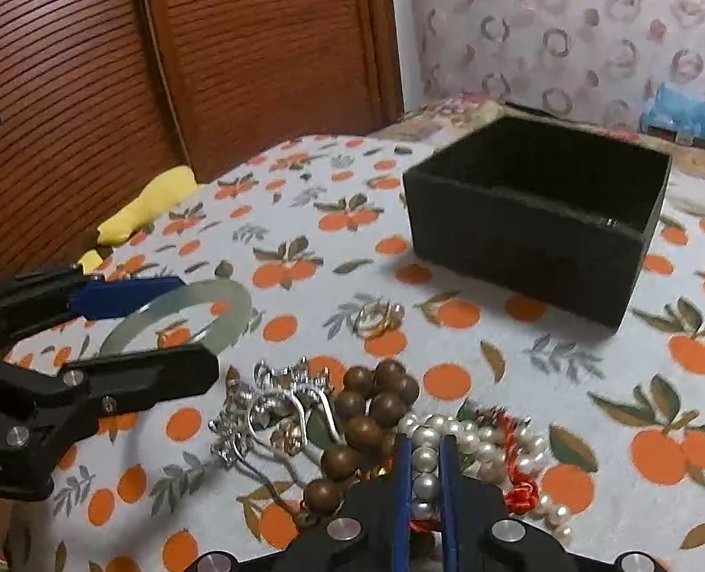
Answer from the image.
* **distance between point column 200, row 88 and the silver ornament at column 271, row 410:** 91 centimeters
* **distance between point column 353, row 322 and point column 546, row 54:** 207 centimeters
* **distance between point column 489, row 315 and point column 178, row 502:** 18 centimeters
* **distance between point column 571, row 470 and point column 432, row 336:** 9 centimeters
* **point column 178, row 502 vs point column 432, row 336 closest:** point column 178, row 502
* **depth diff point column 489, row 315 - point column 571, row 470:** 7 centimeters
